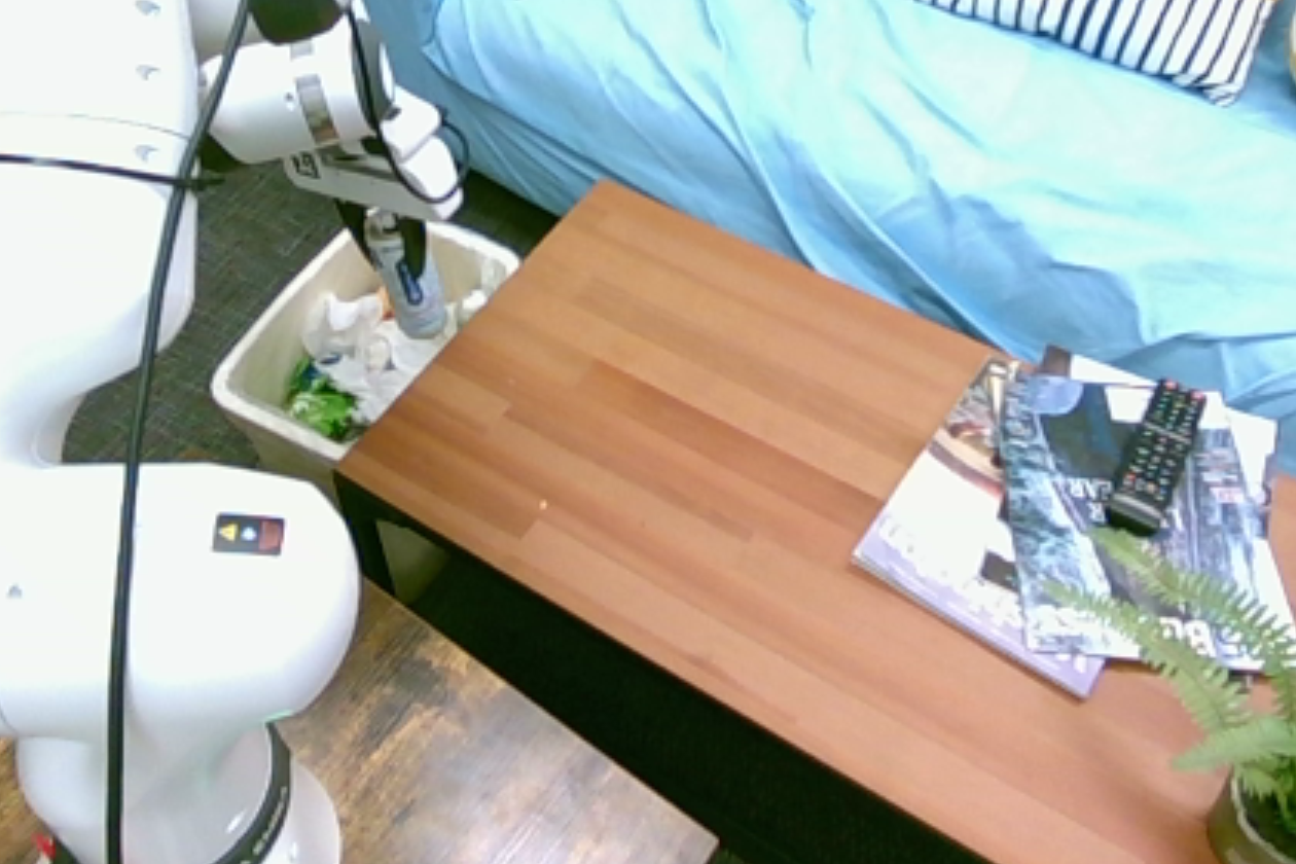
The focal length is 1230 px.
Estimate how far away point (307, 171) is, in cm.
121.4
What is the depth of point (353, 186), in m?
1.188
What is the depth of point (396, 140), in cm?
109.4
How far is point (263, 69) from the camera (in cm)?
98.4
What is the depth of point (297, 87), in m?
0.983
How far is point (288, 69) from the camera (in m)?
0.984
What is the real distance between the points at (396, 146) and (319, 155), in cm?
13.2
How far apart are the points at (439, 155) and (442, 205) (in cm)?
4.6
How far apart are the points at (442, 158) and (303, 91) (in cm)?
18.4
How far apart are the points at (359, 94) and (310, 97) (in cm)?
3.9
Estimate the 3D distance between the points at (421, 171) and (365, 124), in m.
0.108
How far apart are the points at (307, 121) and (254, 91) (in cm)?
4.7
